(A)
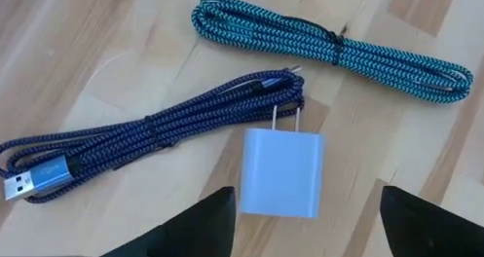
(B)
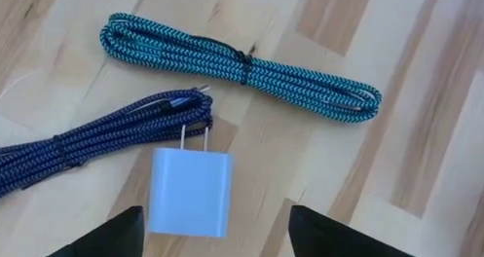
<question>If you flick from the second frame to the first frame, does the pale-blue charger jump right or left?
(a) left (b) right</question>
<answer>(b)</answer>
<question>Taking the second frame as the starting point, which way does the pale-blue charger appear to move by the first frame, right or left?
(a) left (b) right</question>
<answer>(b)</answer>
